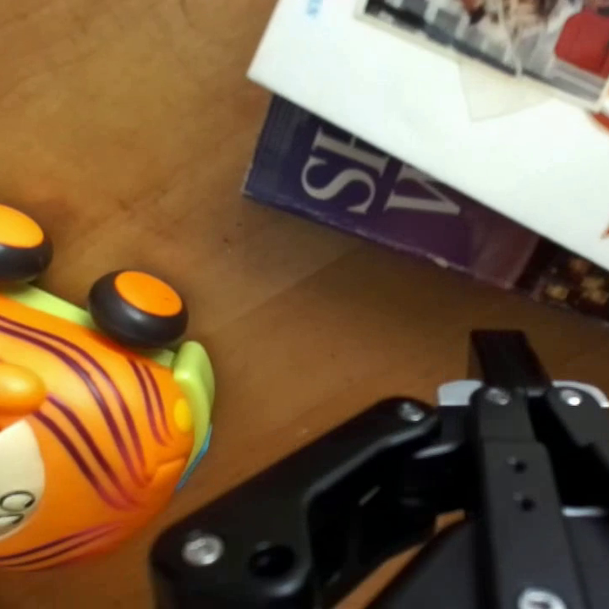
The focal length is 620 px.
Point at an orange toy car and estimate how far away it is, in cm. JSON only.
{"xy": [25, 403], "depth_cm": 15.2}
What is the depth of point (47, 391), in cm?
15.6
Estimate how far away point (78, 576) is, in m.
0.25
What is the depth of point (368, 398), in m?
0.23
